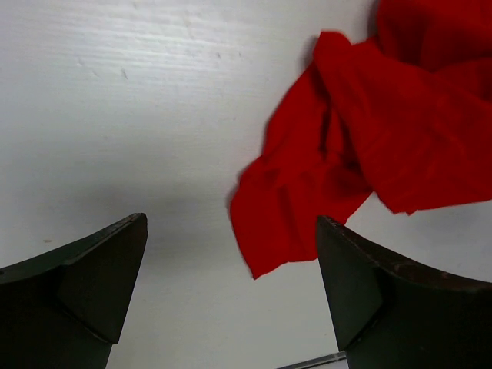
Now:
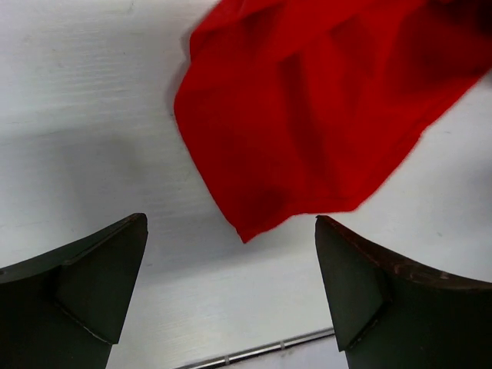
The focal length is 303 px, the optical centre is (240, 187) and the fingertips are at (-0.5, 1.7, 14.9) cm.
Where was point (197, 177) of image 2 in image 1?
[234, 238]
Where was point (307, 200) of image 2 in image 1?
[289, 254]
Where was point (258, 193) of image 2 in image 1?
[264, 248]
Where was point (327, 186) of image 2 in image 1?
[299, 246]
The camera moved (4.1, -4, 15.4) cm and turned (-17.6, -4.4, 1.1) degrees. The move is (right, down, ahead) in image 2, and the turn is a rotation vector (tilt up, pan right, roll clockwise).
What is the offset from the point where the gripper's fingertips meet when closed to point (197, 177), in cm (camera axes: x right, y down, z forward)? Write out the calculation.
Same point in image 1: (234, 238)
Lens distortion: small
Without the rotation = (234, 238) rotated by (17.6, 4.4, -1.1) degrees = (258, 144)
Parallax in x = 258 − 197 = 61 px
Pixels from centre = 258 − 240 = 18 px
Depth = (focal length × move right − pixels from centre × move ahead) / parallax = (303 × 4.1 − 18 × 15.4) / 61 = (1242.3 − 277.2) / 61 = 965.1 / 61 = 15.8 cm
Right of the camera = (x − centre x) × depth / focal length = (197 − 240) × 15.8 / 303 = -2.2 cm
Down from the camera = (y − centre y) × depth / focal length = (177 − 187) × 15.8 / 303 = -0.5 cm
Offset = (right, down, depth) − fingertips = (-2.2, -0.5, 15.8) − (-0.5, 1.7, 14.9) = (-1.7, -2.2, 0.9) cm
Between the fingers? no
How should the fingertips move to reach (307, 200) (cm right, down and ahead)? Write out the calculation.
Same point in image 1: (289, 254)
Lens distortion: small
Without the rotation = (289, 254) rotated by (17.6, 4.4, -1.1) degrees = (313, 159)
Parallax in y = 159 − 200 = -41 px
Pixels from centre = 159 − 187 = -28 px
Depth = (focal length × move down − pixels from centre × move ahead) / parallax = (303 × (-4) − (-28) × 15.4) / (-41) = (-1212 − (-431.2)) / (-41) = -780.8 / (-41) = 19.0 cm
Right of the camera = (x − centre x) × depth / focal length = (307 − 240) × 19.0 / 303 = 4.2 cm
Down from the camera = (y − centre y) × depth / focal length = (200 − 187) × 19.0 / 303 = 0.8 cm
Offset = (right, down, depth) − fingertips = (4.2, 0.8, 19.0) − (-0.5, 1.7, 14.9) = (4.7, -0.9, 4.1) cm
Between the fingers? no
